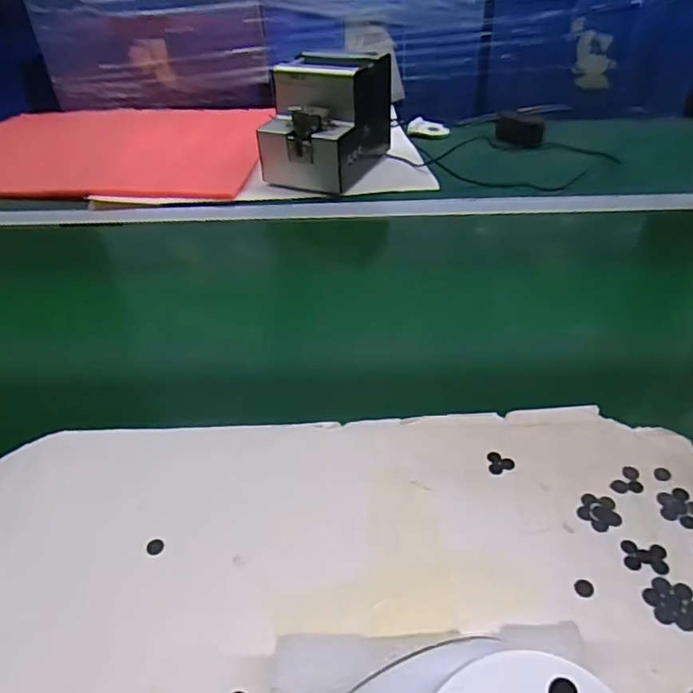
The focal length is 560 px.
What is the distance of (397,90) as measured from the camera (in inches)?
42.87

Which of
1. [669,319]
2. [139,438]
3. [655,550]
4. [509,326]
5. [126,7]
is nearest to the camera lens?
[655,550]

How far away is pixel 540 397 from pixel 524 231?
484 millimetres

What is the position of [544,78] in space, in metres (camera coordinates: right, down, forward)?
(0.383, -0.519, 1.086)

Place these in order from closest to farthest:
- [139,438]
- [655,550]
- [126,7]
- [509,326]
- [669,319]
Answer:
[655,550], [139,438], [126,7], [669,319], [509,326]

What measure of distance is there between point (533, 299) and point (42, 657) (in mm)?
1420

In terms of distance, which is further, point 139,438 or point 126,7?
point 126,7

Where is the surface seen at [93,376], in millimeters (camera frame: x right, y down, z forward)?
(-476, 56, 1053)

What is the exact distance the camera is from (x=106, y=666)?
11.96 inches

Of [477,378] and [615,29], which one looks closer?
[615,29]

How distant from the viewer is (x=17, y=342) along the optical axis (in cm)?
92.6

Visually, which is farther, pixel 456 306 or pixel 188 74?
pixel 456 306

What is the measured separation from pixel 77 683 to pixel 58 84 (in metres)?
1.10

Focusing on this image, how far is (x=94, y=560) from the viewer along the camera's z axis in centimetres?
34.2

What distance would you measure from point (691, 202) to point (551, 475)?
56.4 centimetres

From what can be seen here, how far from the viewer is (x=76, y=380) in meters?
1.03

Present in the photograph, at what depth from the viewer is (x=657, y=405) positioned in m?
1.45

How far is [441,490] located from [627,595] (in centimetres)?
12.0

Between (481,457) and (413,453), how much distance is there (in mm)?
48

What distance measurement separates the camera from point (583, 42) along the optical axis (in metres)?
1.04

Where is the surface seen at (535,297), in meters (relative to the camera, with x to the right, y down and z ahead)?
(0.511, -0.133, 1.518)

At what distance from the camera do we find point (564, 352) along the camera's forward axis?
155.5 centimetres

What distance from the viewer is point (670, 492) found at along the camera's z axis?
0.37 m
